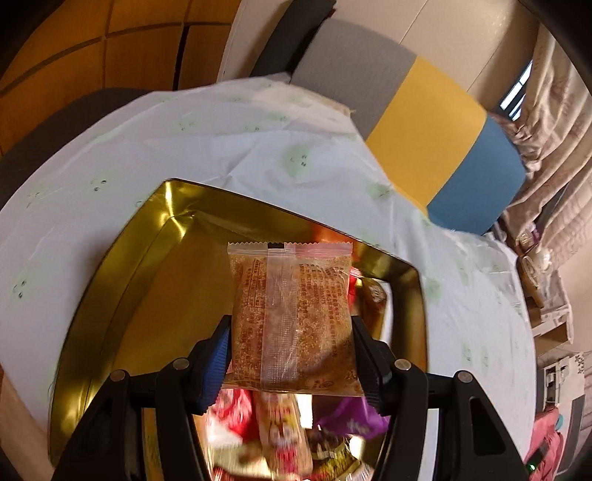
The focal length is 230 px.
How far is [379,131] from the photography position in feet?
2.366

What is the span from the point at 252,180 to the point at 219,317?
0.566 ft

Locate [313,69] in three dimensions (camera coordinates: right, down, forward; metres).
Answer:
(0.087, -0.712, 0.629)

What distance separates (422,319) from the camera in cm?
18.5

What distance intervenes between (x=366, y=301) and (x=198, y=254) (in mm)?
173

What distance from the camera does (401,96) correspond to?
0.604 metres

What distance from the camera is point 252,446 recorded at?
125mm

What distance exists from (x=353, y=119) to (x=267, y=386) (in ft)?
2.940

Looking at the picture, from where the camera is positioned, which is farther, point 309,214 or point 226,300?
point 309,214

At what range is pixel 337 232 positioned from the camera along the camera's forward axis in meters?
0.202

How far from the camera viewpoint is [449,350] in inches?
9.56

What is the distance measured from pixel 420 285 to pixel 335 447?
17.1 centimetres

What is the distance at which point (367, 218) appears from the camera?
0.303m

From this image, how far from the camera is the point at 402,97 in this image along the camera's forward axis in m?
0.607

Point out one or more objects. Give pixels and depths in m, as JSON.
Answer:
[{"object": "gold tin box", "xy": [111, 282], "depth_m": 0.138}]

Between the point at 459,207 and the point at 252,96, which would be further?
the point at 459,207

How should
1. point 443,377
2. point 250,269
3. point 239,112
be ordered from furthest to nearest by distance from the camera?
point 239,112, point 250,269, point 443,377

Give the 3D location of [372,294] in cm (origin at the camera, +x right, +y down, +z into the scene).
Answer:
(8.3, 3.6, 21.9)
